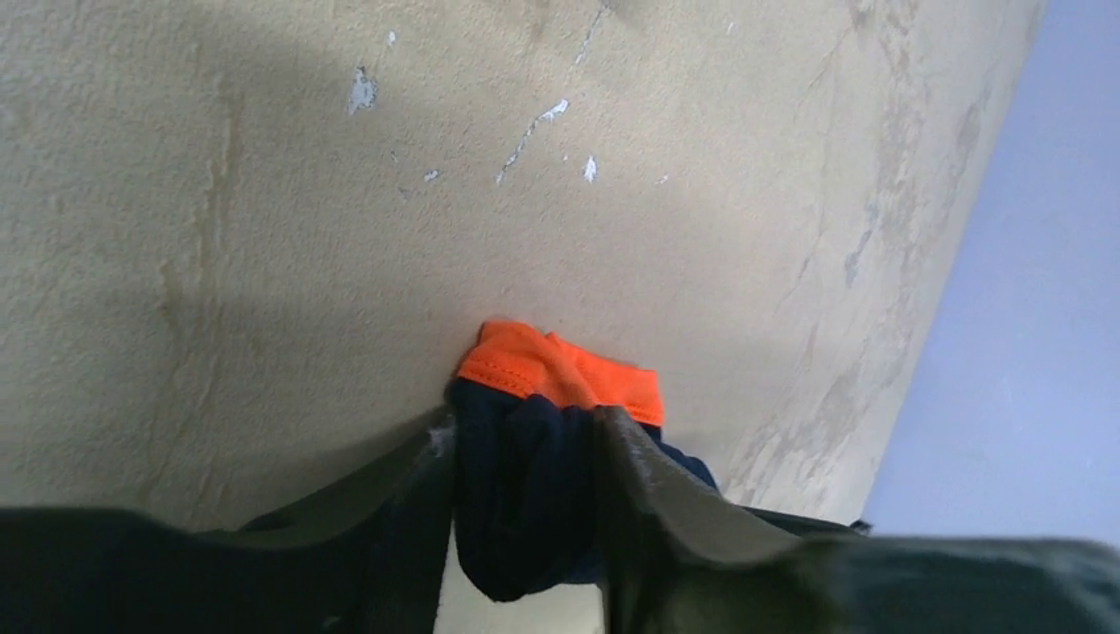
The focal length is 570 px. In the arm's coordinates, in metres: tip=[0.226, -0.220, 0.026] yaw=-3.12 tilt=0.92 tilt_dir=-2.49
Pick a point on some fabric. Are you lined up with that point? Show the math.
Fabric: at (530, 386)
Spot straight below the gripper: (538, 418)
Gap right in the image ≈ 0.000 m
Gap up in the image ≈ 0.008 m
Image right, in the arm's axes = (cos(yaw), sin(yaw)) = (cos(-3.12), sin(-3.12)) = (-1.000, -0.022)
Image up, in the arm's axes = (-sin(yaw), cos(yaw)) = (0.022, -1.000)
Move = gap right × image right + gap up × image up = 0.000 × (-1.000, -0.022) + 0.008 × (0.022, -1.000) = (0.000, -0.008) m
Target = tip + move = (0.226, -0.220) + (0.000, -0.008) = (0.226, -0.228) m
Length of the move = √(0.000² + (-0.008)²) = 0.008 m
Lined up (within 0.02 m)? 0.008 < 0.02, so yes
